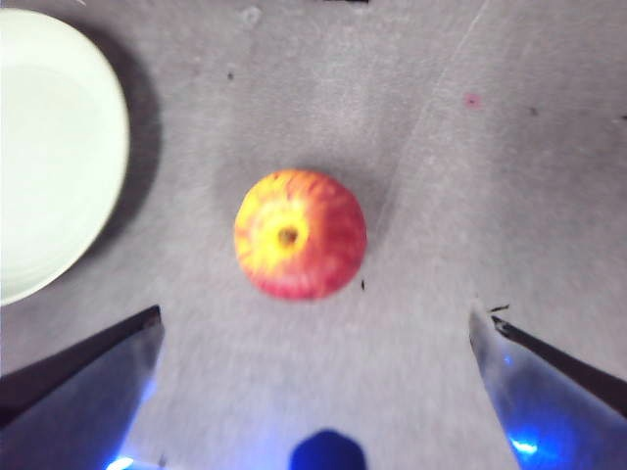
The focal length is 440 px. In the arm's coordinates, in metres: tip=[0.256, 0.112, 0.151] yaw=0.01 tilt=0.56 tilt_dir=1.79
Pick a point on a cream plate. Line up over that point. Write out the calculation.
Cream plate: pixel (64, 119)
Going straight down, the gripper lands at: (347, 316)
Offset right in the image ≈ -0.198 m
Offset up in the image ≈ 0.133 m
Image right, in the arm's axes = (cos(yaw), sin(yaw)) = (cos(0.01), sin(0.01)) = (1.000, 0.010)
Image up, in the arm's axes = (-sin(yaw), cos(yaw)) = (-0.010, 1.000)
Move = offset right × image right + offset up × image up = -0.198 × (1.000, 0.010) + 0.133 × (-0.010, 1.000) = (-0.199, 0.131) m
New position = tip + move = (0.256, 0.112) + (-0.199, 0.131) = (0.057, 0.243) m
Distance to move = √((-0.199)² + 0.131²) = 0.238 m
Lined up already (within 0.02 m)? 0.238 ≥ 0.02, so no
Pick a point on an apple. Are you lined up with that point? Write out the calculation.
Apple: pixel (299, 237)
Going straight down, the gripper lands at: (347, 316)
Offset right in the image ≈ -0.022 m
Offset up in the image ≈ 0.039 m
Image right, in the arm's axes = (cos(yaw), sin(yaw)) = (cos(0.01), sin(0.01)) = (1.000, 0.010)
Image up, in the arm's axes = (-sin(yaw), cos(yaw)) = (-0.010, 1.000)
Move = offset right × image right + offset up × image up = -0.022 × (1.000, 0.010) + 0.039 × (-0.010, 1.000) = (-0.022, 0.039) m
New position = tip + move = (0.256, 0.112) + (-0.022, 0.039) = (0.234, 0.151) m
Distance to move = √((-0.022)² + 0.039²) = 0.045 m
Lined up (within 0.02 m)? 0.045 ≥ 0.02, so no
